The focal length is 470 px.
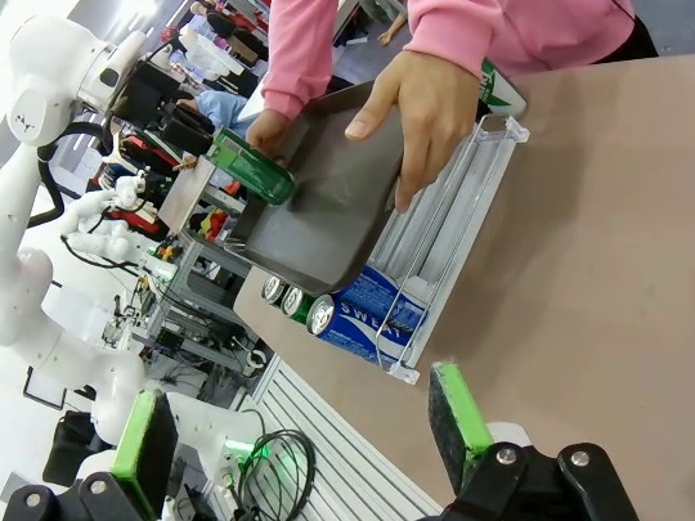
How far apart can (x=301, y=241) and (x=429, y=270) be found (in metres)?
0.181

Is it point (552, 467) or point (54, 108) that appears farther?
point (54, 108)

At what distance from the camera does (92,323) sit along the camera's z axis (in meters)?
2.556

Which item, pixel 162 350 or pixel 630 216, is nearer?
pixel 630 216

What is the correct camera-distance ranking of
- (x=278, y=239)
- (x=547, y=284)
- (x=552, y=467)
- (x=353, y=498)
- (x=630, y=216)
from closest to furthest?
(x=552, y=467) < (x=630, y=216) < (x=547, y=284) < (x=278, y=239) < (x=353, y=498)

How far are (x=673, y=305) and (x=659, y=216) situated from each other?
0.098 metres

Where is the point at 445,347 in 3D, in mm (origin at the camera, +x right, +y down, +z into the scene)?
(121, 108, 561)

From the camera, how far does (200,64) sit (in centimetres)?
427.0

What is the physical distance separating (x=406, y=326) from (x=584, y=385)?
0.244 m

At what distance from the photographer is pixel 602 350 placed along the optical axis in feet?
1.297

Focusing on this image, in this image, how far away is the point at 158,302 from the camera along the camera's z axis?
257.9 cm

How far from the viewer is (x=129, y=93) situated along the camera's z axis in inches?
20.06

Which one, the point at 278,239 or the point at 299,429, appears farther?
the point at 299,429

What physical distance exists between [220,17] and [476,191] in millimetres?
5100

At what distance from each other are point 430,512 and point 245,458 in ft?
1.697

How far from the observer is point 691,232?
36.3cm

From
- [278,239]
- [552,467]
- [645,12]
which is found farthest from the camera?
[645,12]

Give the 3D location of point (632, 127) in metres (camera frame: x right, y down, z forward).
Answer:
(0.337, -0.155, 0.466)

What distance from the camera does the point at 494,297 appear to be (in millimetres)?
535

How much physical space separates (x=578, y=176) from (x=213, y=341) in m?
2.829

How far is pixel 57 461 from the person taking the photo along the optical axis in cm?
242.8

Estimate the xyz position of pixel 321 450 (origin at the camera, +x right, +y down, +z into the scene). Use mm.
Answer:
(-51, 378, 876)

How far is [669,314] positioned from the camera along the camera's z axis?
35.3 centimetres
